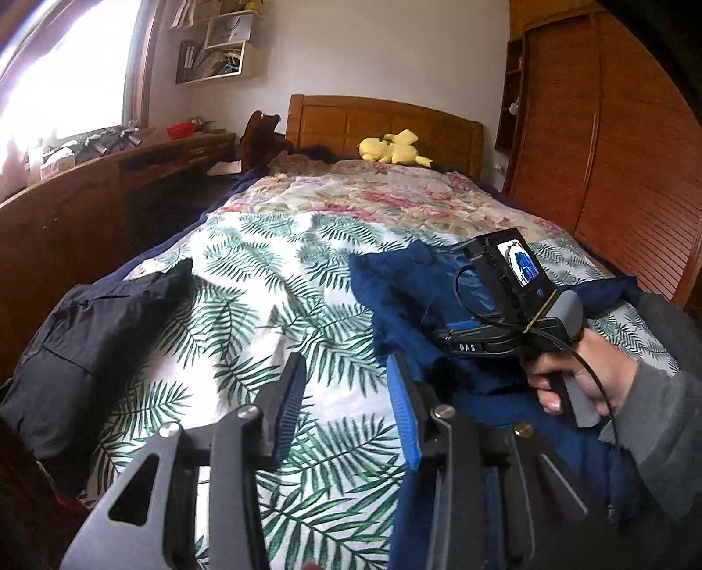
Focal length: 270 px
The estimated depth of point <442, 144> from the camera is 1.65 m.
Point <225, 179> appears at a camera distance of 1.34 m.
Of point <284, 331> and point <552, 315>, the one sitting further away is point <284, 331>.
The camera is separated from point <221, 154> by 1.51 m.
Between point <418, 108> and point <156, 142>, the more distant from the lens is point <418, 108>.
